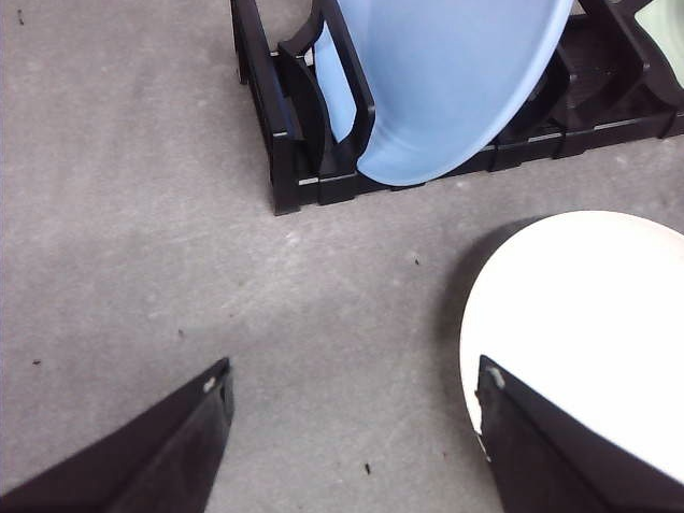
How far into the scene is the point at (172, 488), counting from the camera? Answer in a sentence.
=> The distance between the lens and the point at (172, 488) is 9.0 centimeters.
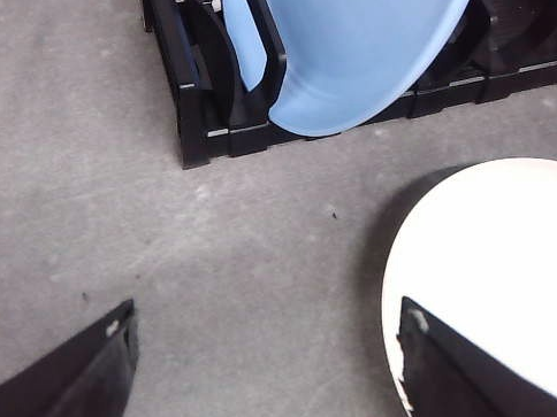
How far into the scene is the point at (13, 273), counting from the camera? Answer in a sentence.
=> The distance between the lens and the point at (13, 273) is 27.7 centimeters.
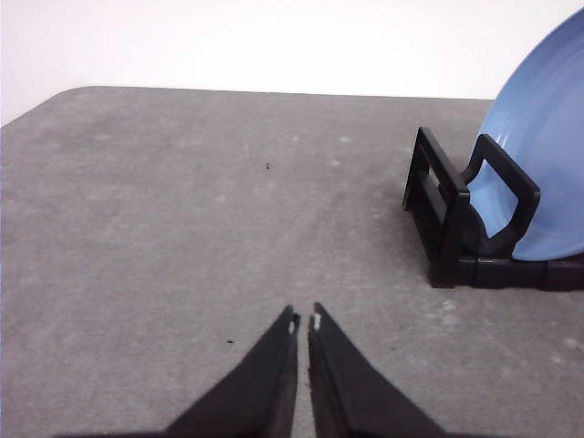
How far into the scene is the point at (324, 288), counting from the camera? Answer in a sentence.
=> The distance between the lens and the point at (324, 288) is 30.1 centimeters.
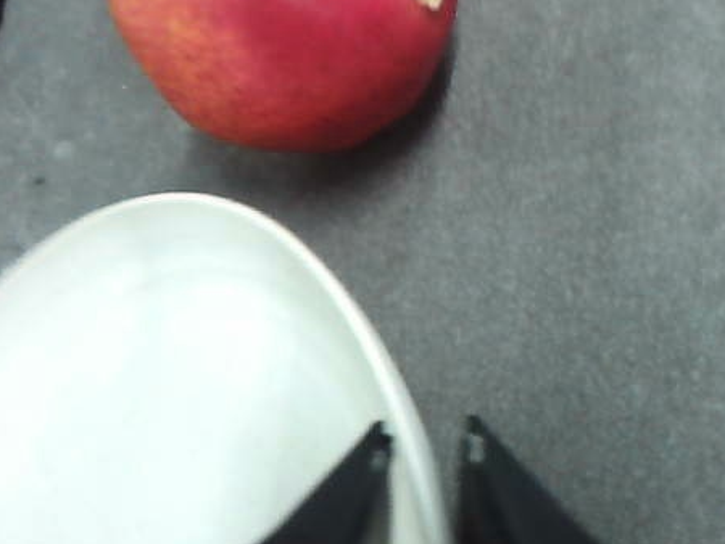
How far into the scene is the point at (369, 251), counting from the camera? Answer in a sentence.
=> The distance between the lens and the point at (369, 251) is 19.3 centimeters.
